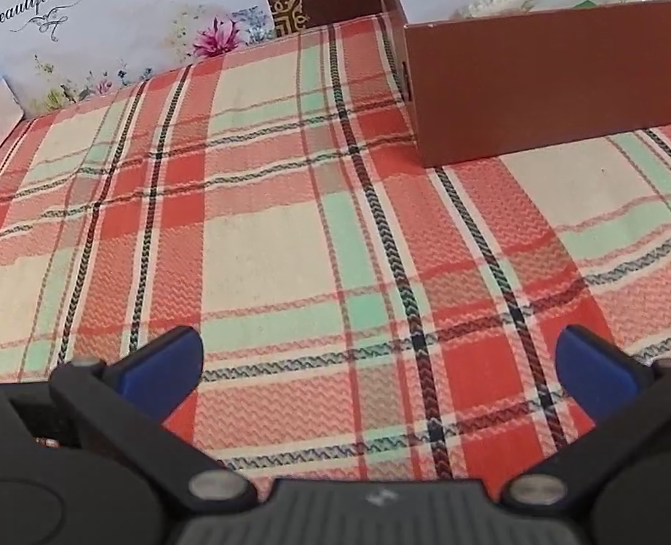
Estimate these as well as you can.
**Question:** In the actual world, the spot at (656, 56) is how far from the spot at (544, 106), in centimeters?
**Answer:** Around 8.2 cm.

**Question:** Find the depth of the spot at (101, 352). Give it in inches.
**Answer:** The camera is 11.4 in from the spot at (101, 352).

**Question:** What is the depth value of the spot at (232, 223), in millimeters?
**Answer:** It's 343 mm away.

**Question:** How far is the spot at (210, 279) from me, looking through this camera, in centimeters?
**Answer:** About 31.3 cm.

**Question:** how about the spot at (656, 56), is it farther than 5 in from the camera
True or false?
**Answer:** true

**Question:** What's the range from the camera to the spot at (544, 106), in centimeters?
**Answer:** About 30.4 cm.

